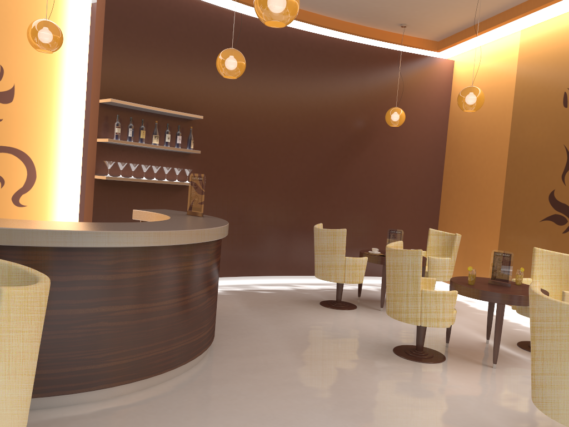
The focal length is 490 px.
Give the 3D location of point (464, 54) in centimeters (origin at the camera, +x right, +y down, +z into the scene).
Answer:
(293, -259, 801)

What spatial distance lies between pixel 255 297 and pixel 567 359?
4283 mm

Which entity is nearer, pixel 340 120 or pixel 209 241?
pixel 209 241

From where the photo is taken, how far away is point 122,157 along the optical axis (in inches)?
233

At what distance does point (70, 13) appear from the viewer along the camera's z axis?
6053mm

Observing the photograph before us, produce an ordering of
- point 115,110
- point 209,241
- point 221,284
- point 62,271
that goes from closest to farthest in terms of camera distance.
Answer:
point 62,271 < point 209,241 < point 115,110 < point 221,284

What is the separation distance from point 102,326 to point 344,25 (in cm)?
593

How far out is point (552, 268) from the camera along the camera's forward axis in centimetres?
534

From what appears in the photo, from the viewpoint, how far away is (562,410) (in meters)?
2.54

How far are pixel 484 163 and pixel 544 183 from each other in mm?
1216

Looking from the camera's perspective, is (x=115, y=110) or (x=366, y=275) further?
(x=366, y=275)

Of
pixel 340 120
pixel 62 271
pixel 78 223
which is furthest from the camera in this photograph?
pixel 340 120

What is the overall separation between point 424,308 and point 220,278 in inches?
141

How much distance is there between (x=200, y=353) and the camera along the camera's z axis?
387 centimetres

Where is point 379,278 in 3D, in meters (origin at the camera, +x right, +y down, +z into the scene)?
(1.59, 1.09, 8.29)

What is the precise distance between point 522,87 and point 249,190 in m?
4.02

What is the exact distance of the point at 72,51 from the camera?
20.1 ft

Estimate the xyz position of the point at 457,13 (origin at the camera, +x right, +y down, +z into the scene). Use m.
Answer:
(2.36, -2.73, 6.73)

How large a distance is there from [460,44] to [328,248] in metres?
4.12

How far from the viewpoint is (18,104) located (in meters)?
5.63

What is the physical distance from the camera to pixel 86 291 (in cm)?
300

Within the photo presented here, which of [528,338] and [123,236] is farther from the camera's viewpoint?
[528,338]

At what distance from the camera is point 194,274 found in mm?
3650
